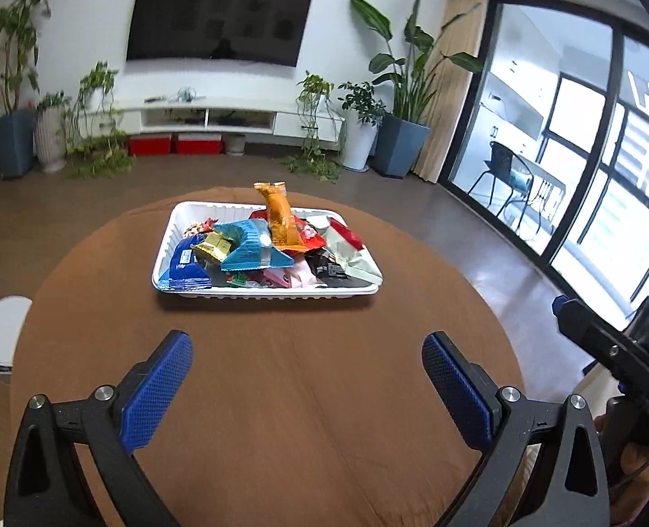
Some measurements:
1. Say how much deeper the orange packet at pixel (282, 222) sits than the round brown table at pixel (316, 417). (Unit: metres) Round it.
0.12 m
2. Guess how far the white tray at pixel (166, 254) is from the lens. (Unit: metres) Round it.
0.36 m
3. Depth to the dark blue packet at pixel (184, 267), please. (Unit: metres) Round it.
0.34 m
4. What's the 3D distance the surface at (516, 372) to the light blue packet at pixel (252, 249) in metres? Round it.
0.48 m
